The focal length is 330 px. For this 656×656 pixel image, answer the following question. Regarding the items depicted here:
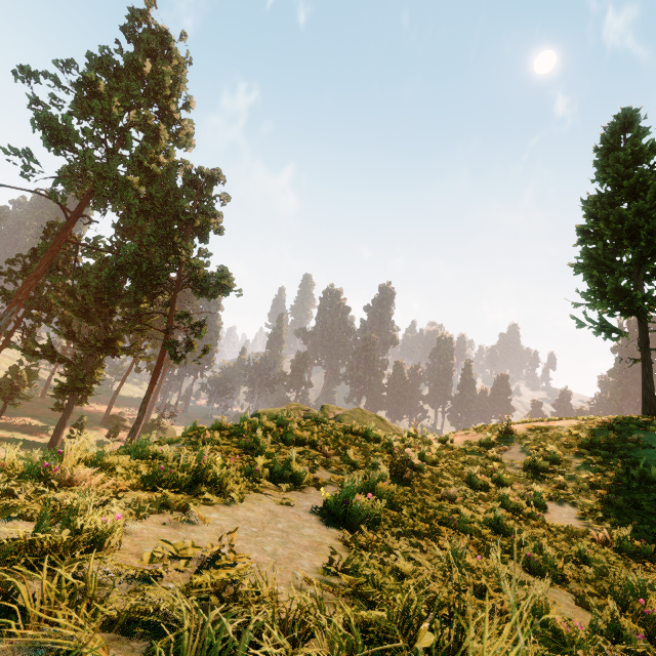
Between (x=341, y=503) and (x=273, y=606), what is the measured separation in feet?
9.89

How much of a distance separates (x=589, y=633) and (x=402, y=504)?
2889mm

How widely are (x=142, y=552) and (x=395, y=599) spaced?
4.86ft

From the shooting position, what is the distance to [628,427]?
1155 centimetres

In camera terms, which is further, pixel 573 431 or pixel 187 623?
pixel 573 431

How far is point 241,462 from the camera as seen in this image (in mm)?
5836

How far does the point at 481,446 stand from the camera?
41.3 feet

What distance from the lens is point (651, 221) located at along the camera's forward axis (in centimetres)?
1427

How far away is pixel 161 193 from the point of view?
2934 centimetres

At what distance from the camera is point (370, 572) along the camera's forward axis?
2.21 metres

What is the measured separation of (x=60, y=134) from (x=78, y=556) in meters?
34.9

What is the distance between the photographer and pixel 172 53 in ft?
104

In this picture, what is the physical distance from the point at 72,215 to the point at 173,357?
659 inches

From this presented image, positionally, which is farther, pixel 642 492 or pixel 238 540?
pixel 642 492

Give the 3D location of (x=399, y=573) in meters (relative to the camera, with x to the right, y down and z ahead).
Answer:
(0.53, 1.84, 2.46)

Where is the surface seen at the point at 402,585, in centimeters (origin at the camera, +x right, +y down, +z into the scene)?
(50, 175, 223)

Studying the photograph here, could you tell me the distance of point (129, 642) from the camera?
1010mm

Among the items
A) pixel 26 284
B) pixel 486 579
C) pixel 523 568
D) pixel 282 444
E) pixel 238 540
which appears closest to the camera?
pixel 238 540

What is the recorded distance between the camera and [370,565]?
2461 millimetres

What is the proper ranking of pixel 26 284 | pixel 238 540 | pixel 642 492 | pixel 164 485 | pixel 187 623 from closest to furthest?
pixel 187 623, pixel 238 540, pixel 164 485, pixel 642 492, pixel 26 284

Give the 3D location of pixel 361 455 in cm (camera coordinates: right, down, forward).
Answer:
(86, 331, 852)

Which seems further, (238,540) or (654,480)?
(654,480)

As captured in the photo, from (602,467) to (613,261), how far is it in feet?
39.6
